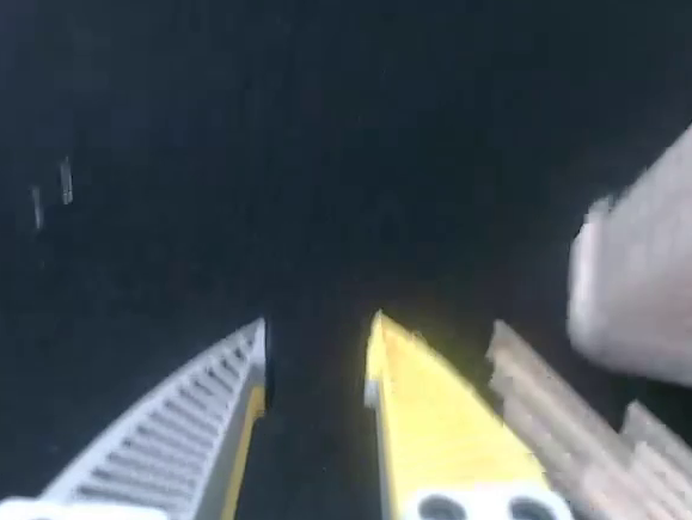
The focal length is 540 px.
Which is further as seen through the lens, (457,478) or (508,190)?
(508,190)

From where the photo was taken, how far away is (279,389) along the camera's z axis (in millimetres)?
206

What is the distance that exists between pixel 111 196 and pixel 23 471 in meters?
0.111

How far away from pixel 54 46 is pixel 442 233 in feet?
0.691

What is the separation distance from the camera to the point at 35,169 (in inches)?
9.34

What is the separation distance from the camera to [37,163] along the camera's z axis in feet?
0.783

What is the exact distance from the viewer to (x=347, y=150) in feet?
0.793

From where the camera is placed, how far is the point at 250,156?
0.239 meters

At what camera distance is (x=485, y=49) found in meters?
0.264

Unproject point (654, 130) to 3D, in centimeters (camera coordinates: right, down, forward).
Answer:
(13.8, -5.8, 24.9)

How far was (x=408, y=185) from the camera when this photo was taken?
23.7 cm

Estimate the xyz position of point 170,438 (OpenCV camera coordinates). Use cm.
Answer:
(-2.9, 2.9, 9.0)

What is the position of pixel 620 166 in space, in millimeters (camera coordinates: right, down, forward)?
(120, -41, 242)

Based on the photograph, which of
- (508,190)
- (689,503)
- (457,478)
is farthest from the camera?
(508,190)

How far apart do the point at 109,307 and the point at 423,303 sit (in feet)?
0.411

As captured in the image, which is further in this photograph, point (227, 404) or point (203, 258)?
point (203, 258)

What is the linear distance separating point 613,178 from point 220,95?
0.179m

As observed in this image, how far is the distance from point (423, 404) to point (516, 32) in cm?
22.8

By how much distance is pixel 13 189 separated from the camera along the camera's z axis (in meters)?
0.234

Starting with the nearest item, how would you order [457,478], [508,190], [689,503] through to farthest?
[457,478] < [689,503] < [508,190]

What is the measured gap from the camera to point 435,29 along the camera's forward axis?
0.881 feet

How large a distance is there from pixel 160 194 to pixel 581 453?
0.637 feet

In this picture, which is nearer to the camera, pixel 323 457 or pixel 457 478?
pixel 457 478
